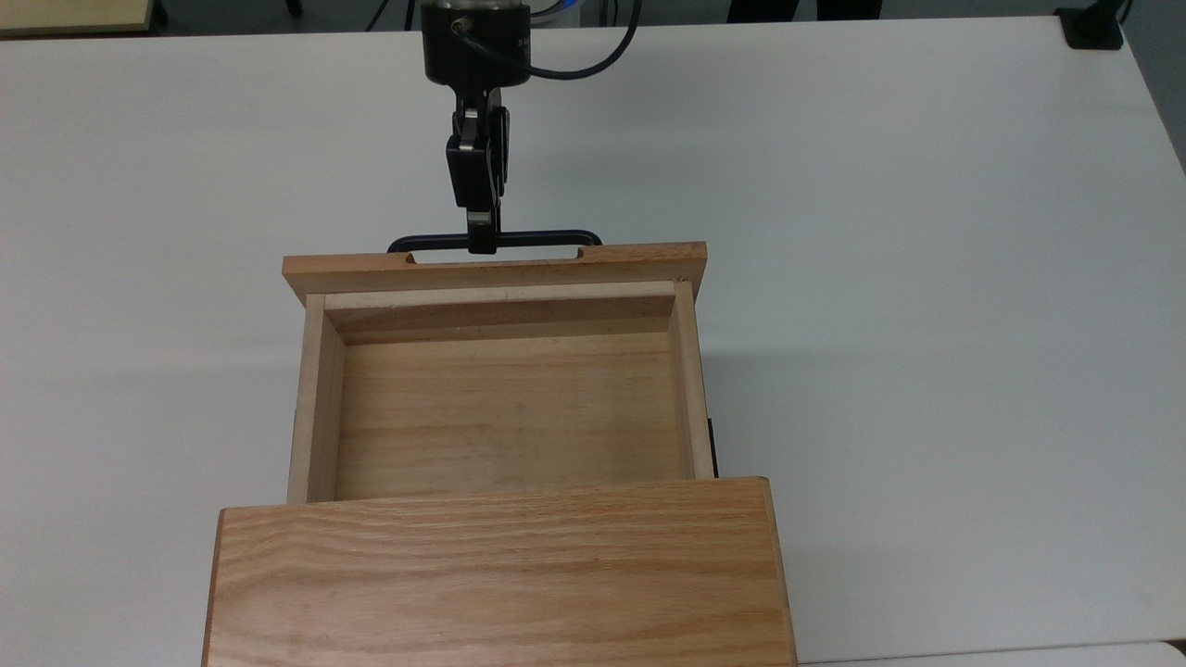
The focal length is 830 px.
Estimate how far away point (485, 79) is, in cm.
55.7
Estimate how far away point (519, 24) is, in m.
0.56
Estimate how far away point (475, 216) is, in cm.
61.4
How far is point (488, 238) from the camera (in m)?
0.62
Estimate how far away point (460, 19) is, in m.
0.54
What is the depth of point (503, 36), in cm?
55.1
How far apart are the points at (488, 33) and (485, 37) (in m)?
0.003
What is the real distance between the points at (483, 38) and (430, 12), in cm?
4.1
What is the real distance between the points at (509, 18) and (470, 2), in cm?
2.7
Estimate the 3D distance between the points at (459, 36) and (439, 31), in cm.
1.5
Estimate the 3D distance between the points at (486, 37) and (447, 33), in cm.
2.7
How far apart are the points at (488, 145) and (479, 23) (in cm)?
8.3
